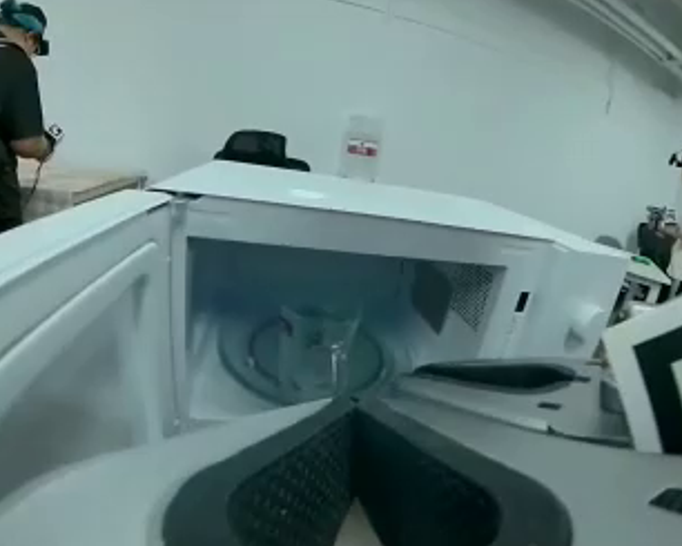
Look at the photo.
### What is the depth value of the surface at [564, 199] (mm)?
2725 mm or so.

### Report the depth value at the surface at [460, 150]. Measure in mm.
Looks like 2379 mm.

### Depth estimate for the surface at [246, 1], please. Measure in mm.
That's 1757 mm.

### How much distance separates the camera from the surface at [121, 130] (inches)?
Estimated at 74.9 in.

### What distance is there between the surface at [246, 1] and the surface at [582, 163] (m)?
Just about 3.154 m.

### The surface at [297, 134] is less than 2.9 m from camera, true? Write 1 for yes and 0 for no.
1

